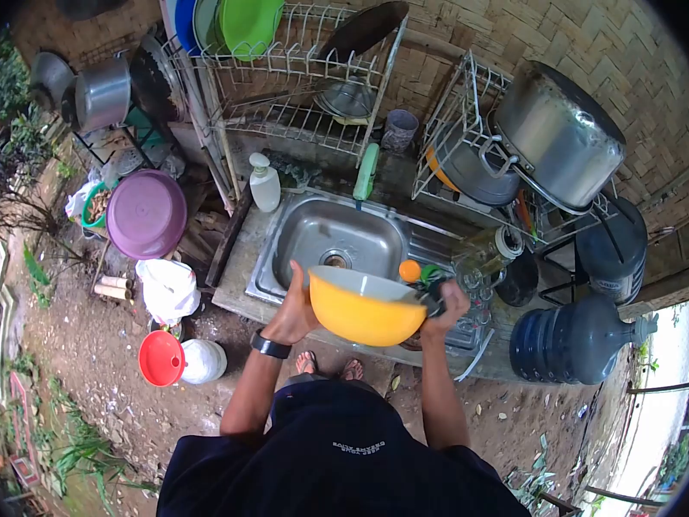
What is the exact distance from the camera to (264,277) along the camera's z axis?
752 mm

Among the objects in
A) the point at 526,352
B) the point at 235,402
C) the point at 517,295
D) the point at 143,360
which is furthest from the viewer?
the point at 143,360

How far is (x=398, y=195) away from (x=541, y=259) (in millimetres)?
658

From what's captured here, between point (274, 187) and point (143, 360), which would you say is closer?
point (274, 187)

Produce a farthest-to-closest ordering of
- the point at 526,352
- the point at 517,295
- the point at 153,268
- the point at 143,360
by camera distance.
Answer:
the point at 153,268 → the point at 143,360 → the point at 517,295 → the point at 526,352

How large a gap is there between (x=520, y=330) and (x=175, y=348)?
1.396 metres

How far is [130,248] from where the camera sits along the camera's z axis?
837 millimetres

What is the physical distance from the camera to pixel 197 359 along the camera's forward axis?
1.137 meters

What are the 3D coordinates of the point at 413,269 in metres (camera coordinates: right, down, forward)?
(0.205, 0.031, 0.768)

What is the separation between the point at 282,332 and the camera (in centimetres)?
39.0

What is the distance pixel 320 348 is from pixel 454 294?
111.9cm

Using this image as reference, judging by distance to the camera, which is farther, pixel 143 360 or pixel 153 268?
pixel 153 268

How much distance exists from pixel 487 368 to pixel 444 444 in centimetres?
48.7

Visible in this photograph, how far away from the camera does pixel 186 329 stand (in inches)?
57.00

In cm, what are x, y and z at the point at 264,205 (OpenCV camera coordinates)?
(-24.9, -16.8, 79.4)

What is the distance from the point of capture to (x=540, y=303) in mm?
798

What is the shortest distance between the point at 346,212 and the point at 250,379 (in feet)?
2.304

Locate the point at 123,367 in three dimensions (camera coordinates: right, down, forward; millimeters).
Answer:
(-1640, 801, 1322)

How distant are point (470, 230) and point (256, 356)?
814 millimetres

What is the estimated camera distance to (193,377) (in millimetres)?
1079

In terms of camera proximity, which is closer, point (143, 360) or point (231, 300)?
point (231, 300)

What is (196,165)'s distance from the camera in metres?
1.117

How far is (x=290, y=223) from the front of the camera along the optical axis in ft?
2.774
